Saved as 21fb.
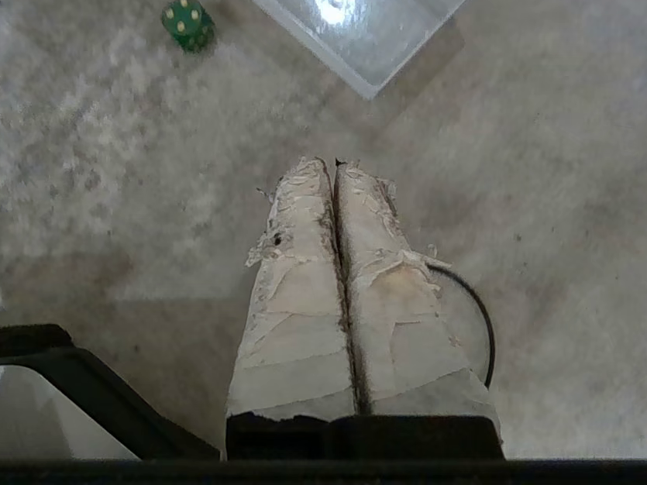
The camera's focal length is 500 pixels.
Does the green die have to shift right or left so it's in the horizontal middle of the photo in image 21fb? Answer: Right
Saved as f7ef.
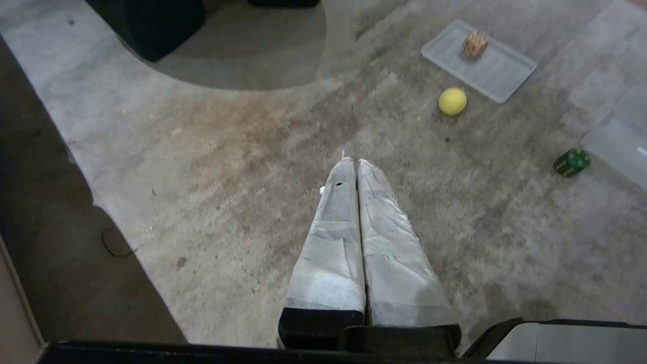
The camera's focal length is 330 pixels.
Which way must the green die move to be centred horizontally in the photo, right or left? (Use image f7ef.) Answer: Left
